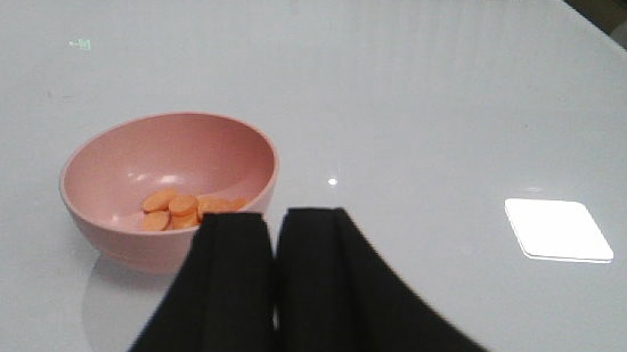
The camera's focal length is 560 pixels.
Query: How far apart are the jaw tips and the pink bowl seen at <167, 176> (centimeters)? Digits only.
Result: 31.3
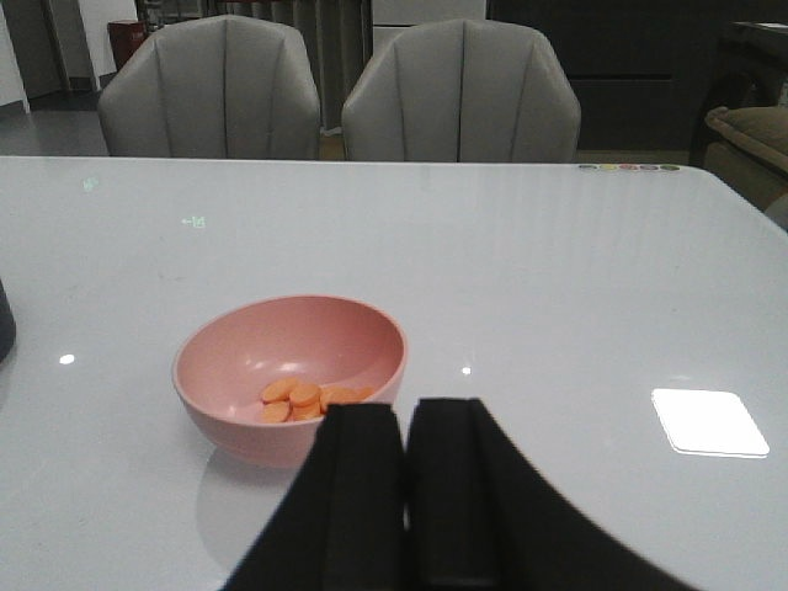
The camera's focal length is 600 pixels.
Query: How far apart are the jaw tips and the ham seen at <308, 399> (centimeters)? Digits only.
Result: 26.4
